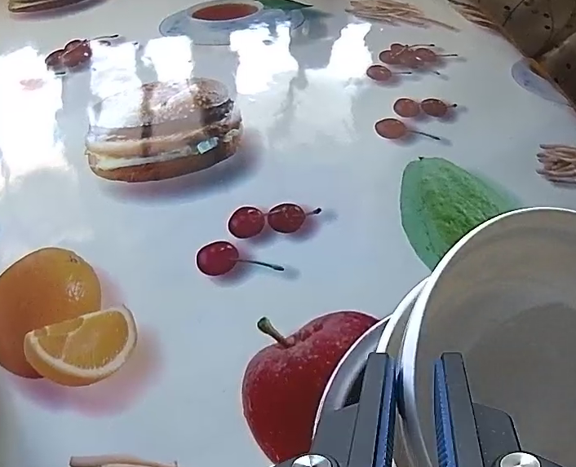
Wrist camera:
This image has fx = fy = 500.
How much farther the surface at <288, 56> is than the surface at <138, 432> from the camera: 146 mm.
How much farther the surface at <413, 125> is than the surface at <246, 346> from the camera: 93 mm.
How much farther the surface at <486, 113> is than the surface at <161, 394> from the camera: 125 mm.
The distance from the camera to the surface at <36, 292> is 221 mm.
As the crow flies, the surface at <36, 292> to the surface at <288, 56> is 225 mm.
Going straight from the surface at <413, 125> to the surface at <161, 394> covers 221 mm.
